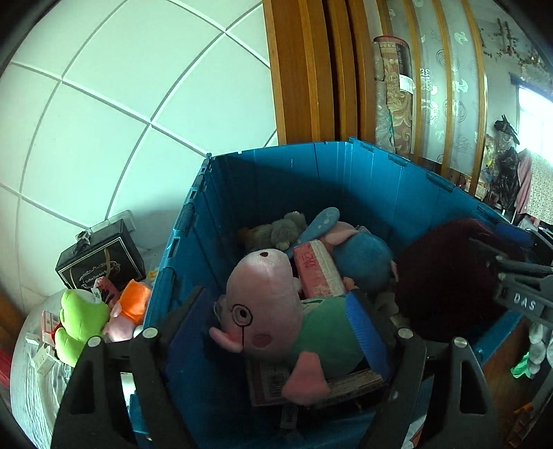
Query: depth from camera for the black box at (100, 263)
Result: About 445 mm from the camera.
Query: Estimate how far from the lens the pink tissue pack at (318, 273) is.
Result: The camera is 284 mm from the pink tissue pack at (318, 273).
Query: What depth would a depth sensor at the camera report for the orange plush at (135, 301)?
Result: I'd say 388 mm.
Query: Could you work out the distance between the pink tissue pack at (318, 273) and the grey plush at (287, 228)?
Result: Approximately 133 mm.
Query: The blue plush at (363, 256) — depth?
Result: I'd estimate 293 mm.
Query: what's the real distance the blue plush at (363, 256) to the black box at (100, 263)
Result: approx 644 mm
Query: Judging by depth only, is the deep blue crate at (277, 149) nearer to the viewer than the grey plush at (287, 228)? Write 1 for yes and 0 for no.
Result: 0
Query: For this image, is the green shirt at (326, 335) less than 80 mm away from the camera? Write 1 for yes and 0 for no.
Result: 0
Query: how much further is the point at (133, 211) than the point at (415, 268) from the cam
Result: About 387 mm further away.
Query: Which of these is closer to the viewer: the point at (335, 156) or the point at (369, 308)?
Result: Looks like the point at (369, 308).
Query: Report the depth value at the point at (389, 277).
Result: I'd estimate 285 mm.
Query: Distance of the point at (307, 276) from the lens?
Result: The depth is 288 mm.
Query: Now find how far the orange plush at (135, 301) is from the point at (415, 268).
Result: approx 531 mm
